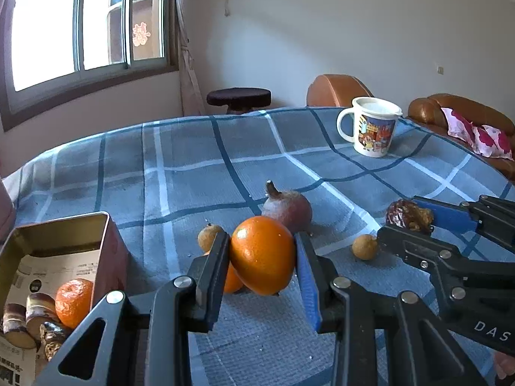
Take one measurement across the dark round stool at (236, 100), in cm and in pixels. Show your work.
Actual size ≈ 59.0 cm
Edge pixels: (206, 100), (271, 100)
Apparent size = 271 − 206 = 65 px
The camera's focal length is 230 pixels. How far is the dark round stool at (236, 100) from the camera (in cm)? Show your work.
Distance from the camera = focal length × actual size / apparent size = 230 × 59.0 / 65 = 208.8 cm
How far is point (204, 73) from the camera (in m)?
2.38
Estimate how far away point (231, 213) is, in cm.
25.8
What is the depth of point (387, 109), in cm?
37.6
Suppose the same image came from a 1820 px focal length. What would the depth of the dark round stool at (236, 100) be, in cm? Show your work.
Distance from the camera = focal length × actual size / apparent size = 1820 × 59.0 / 65 = 1652.0 cm
